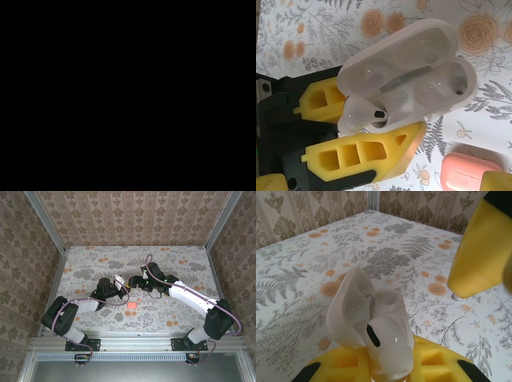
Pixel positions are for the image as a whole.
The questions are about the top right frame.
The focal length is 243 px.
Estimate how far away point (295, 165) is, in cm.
12.4
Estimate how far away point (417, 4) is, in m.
0.291
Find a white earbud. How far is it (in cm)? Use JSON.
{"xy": [361, 118], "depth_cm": 11.3}
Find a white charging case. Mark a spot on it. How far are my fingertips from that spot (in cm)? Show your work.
Where the fingertips would meet: pixel (384, 183), depth ≈ 9.3 cm
White charging case: pixel (423, 70), depth ≈ 11.3 cm
Forward = object depth - fingertip depth = 11.3 - 9.3 = 2.0 cm
Right of the fingertips ≈ 1.8 cm
Down from the fingertips ≈ -4.5 cm
Total distance = √(forward² + right² + down²) = √(2.0² + 1.8² + (-4.5)²) = 5.2 cm
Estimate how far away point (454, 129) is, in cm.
25.9
